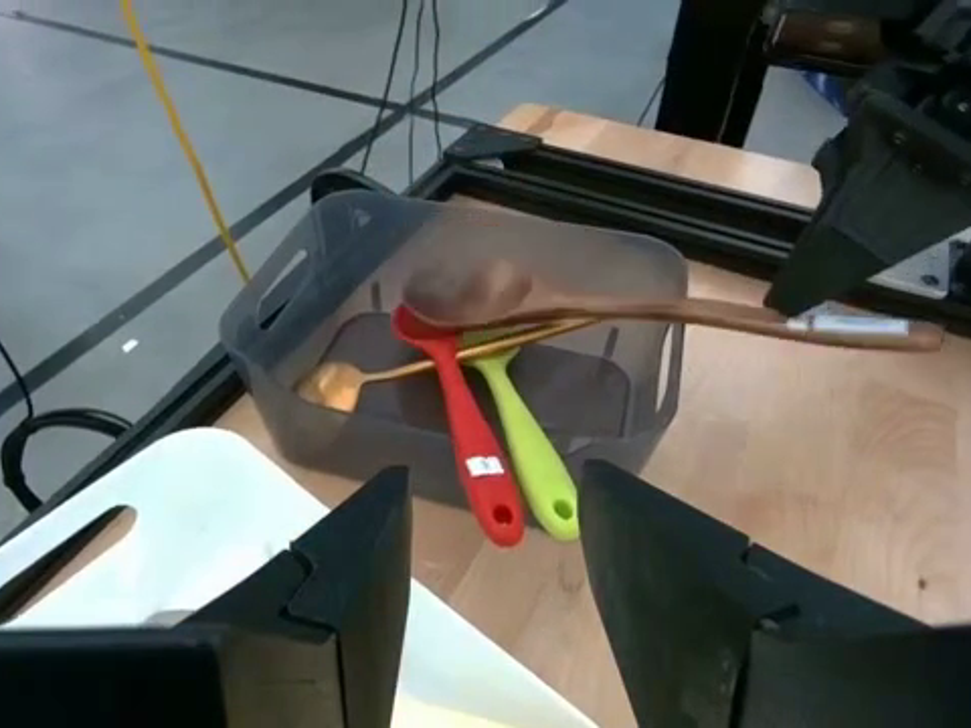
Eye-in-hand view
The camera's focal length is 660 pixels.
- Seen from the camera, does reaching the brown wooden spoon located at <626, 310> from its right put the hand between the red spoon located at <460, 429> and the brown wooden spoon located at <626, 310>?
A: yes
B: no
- B
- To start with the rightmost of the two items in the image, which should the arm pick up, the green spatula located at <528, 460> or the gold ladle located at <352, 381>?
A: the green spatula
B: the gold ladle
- A
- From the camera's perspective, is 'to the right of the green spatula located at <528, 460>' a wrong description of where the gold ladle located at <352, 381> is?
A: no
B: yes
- B
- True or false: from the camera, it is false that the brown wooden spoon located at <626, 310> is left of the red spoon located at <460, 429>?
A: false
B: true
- B
